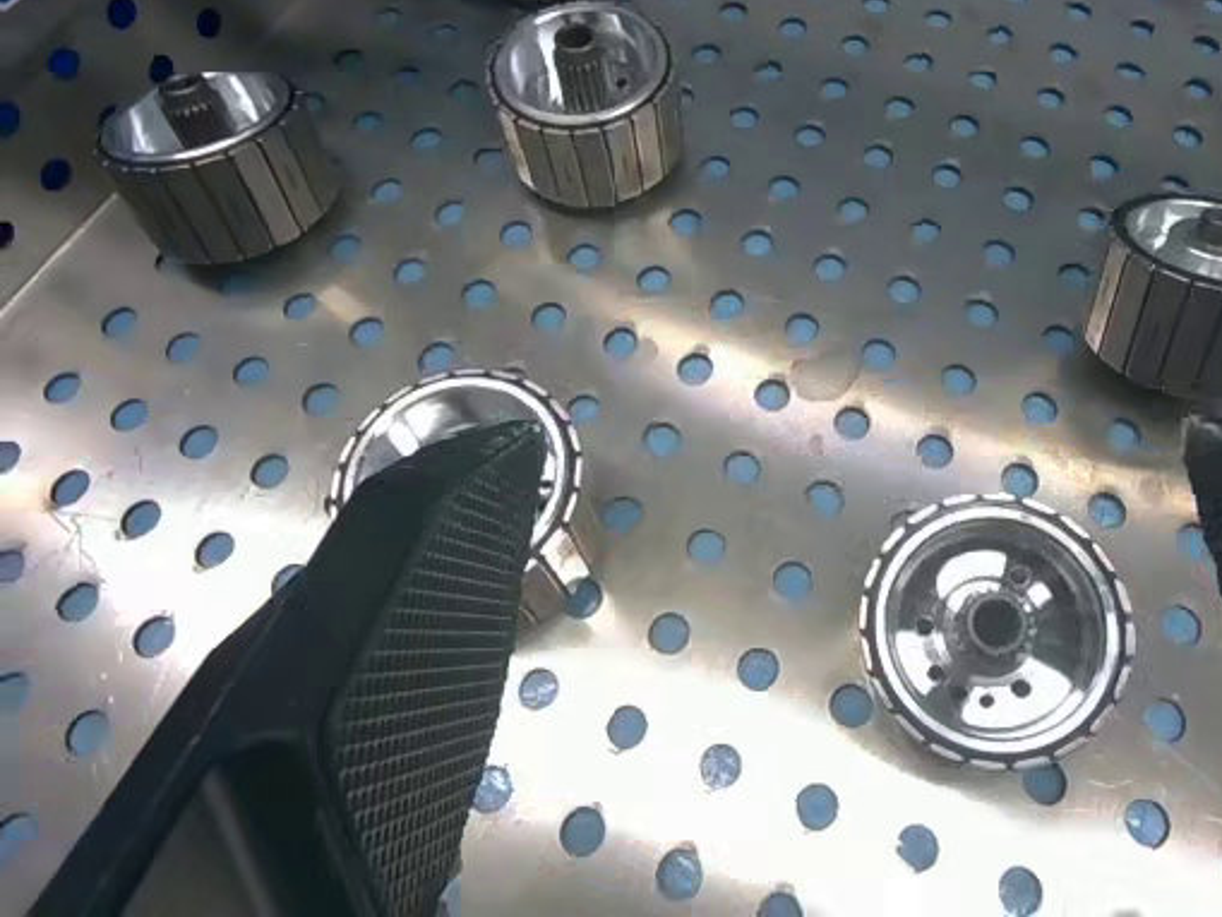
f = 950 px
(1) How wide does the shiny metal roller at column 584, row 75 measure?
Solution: 3.5 cm
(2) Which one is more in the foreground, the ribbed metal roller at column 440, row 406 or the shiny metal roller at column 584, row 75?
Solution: the ribbed metal roller
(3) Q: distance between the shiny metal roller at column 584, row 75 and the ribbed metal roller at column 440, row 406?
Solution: 7.2 cm
